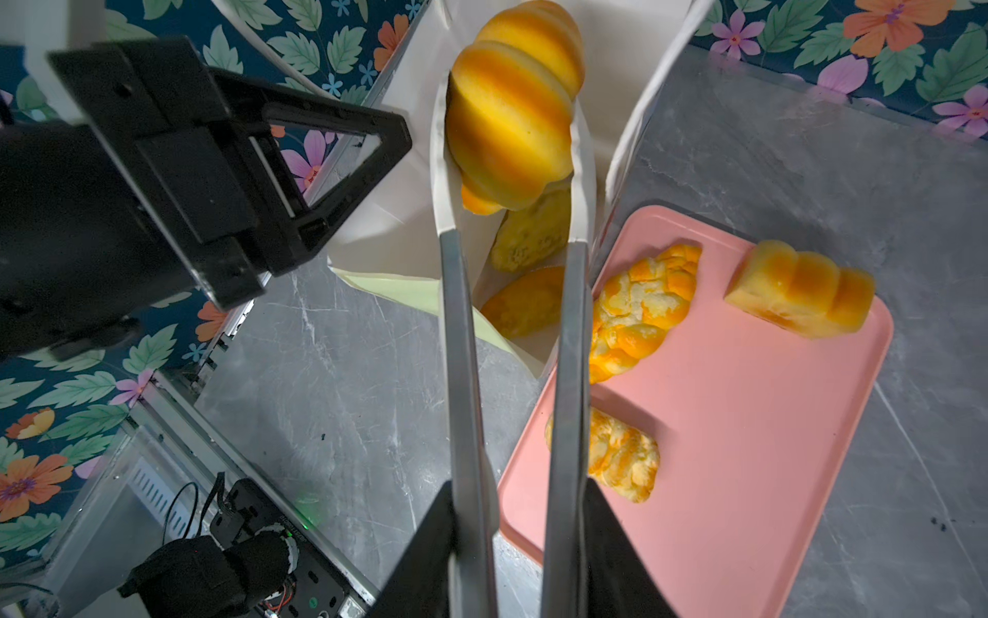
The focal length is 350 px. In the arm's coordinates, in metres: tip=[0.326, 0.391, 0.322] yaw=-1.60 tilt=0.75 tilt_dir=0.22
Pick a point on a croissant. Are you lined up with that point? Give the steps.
Croissant: pixel (513, 107)
Where the gripper would land if lowered straight down: (513, 497)
Gap right in the image ~ 0.002 m
Gap up in the image ~ 0.112 m
Image right, in the arm's axes = (cos(yaw), sin(yaw)) = (cos(-1.60), sin(-1.60)) = (-0.029, -1.000)
Image up, in the arm's axes = (-sin(yaw), cos(yaw)) = (1.000, -0.029)
Move = gap right * image right + gap up * image up = 0.002 * (-0.029, -1.000) + 0.112 * (1.000, -0.029) = (0.112, -0.005) m
Goal = tip + move = (0.326, 0.391) + (0.112, -0.005) = (0.438, 0.386) m
Length of the move = sqrt(0.112**2 + (-0.005)**2) = 0.112 m
Lined up (within 0.02 m)? 0.112 >= 0.02, so no
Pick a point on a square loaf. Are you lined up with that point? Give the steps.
Square loaf: pixel (801, 294)
Where the gripper would land if lowered straight down: (513, 497)
Gap right in the image ~ 0.201 m
Gap up in the image ~ 0.102 m
Image right, in the arm's axes = (cos(yaw), sin(yaw)) = (cos(-1.60), sin(-1.60)) = (-0.029, -1.000)
Image up, in the arm's axes = (-sin(yaw), cos(yaw)) = (1.000, -0.029)
Move = gap right * image right + gap up * image up = 0.201 * (-0.029, -1.000) + 0.102 * (1.000, -0.029) = (0.096, -0.204) m
Goal = tip + move = (0.326, 0.391) + (0.096, -0.204) = (0.422, 0.187) m
Length of the move = sqrt(0.096**2 + (-0.204)**2) = 0.225 m
Lined up (within 0.02 m)? 0.225 >= 0.02, so no
